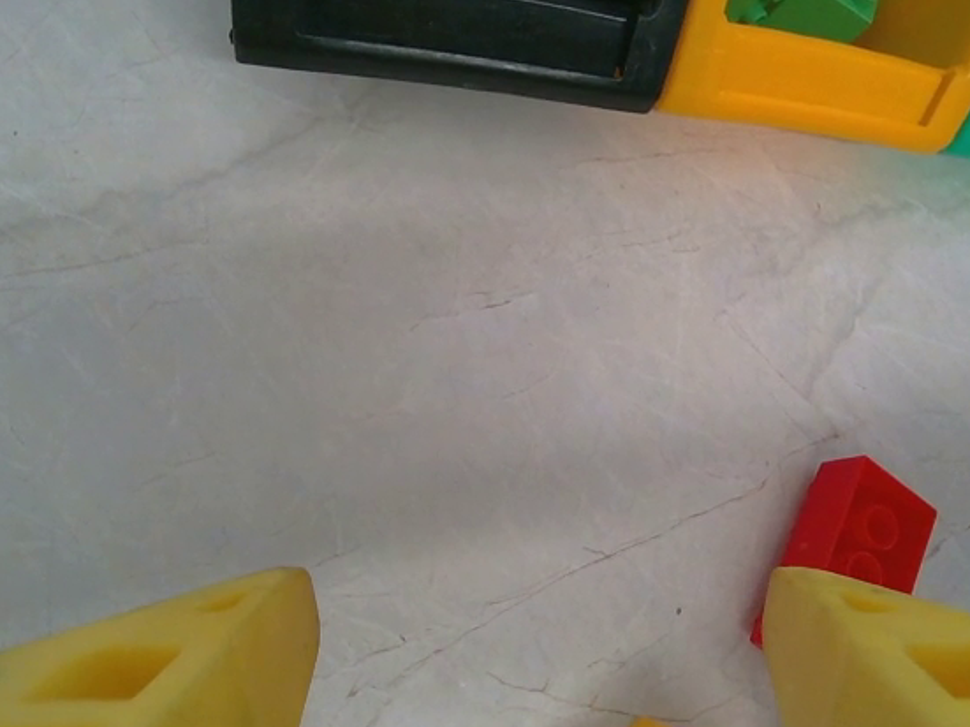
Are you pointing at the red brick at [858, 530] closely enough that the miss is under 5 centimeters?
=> no
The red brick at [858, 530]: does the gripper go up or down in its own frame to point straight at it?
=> down
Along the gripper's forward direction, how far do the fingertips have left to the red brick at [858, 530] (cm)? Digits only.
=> 9.1
